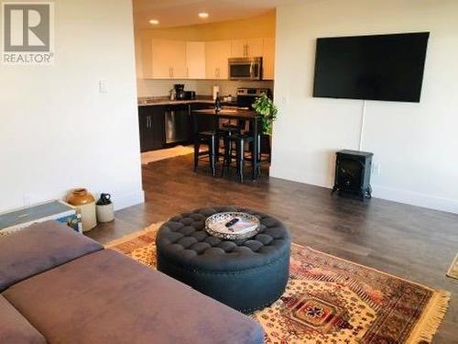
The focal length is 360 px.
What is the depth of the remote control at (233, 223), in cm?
253.3
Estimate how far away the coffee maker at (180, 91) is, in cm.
820.3
